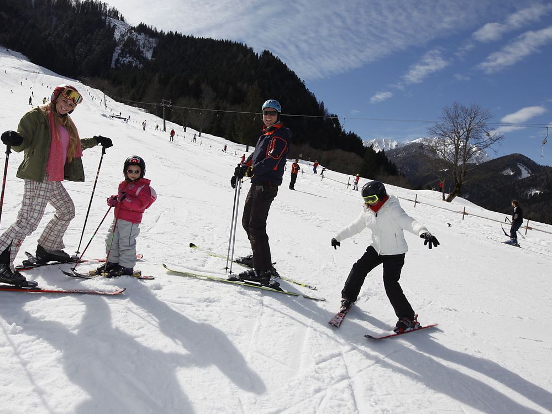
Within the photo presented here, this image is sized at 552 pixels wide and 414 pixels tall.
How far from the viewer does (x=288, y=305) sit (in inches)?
143

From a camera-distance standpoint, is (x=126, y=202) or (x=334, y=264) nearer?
(x=126, y=202)

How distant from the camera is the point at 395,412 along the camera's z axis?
2.37 m

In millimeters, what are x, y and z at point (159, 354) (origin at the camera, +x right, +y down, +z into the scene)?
(-871, 1091, 2346)

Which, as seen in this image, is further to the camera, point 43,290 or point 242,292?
point 242,292

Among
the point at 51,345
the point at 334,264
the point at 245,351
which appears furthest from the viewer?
the point at 334,264

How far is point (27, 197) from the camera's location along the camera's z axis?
2.83 metres

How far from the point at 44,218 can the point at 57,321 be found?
3215 mm

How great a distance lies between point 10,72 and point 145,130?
5838 cm

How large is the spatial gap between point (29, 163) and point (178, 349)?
2168 mm

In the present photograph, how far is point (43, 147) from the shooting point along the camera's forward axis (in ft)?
9.29

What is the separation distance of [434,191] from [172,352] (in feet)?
108

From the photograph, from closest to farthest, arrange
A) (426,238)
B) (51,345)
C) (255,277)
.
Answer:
(51,345)
(426,238)
(255,277)

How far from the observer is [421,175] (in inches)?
1298

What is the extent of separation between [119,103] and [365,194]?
80.3 m

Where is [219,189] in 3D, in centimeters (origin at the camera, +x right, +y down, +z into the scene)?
(-205, -64, 1120)

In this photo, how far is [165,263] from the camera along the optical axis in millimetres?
4084

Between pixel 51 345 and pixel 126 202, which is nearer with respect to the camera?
pixel 51 345

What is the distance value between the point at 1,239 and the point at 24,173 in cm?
64

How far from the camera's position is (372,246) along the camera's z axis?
3.61 meters

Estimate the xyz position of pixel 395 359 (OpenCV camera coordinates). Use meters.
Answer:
(1.06, 1.37, 3.03)

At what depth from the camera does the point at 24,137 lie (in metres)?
2.73

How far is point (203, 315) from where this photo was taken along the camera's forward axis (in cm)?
302
